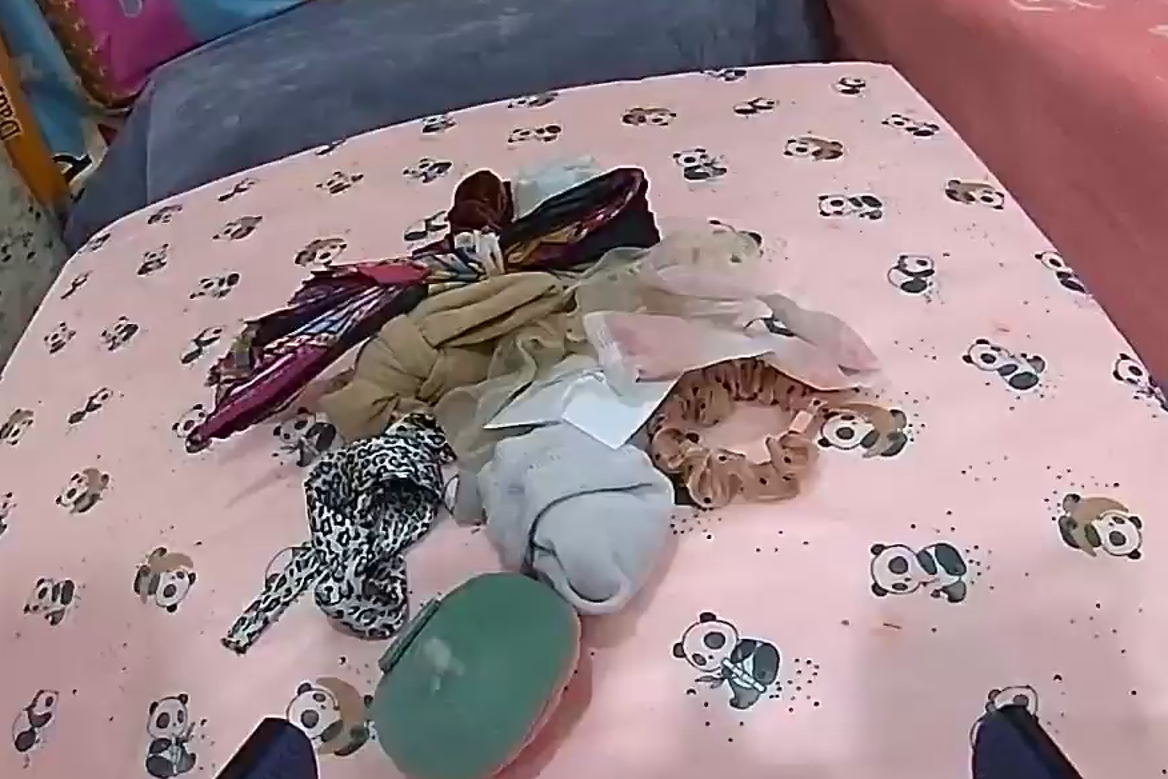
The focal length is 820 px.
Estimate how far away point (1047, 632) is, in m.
0.255
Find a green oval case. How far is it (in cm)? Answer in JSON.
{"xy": [478, 680], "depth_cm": 23.4}
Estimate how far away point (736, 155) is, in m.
0.467
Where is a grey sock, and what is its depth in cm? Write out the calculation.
Pixel: (584, 534)
Endpoints: (486, 458), (663, 565)
Apparent size = √((663 - 486)² + (565 - 458)²) = 207 px
Physical size ≈ 7.1 cm
Distance from the camera = focal length · physical size / apparent size = 820 · 7.1 / 207 = 28.1 cm
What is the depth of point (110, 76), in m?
0.786
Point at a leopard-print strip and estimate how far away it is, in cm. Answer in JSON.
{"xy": [358, 547], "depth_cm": 30.1}
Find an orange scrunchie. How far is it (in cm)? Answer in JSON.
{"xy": [744, 440], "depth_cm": 32.5}
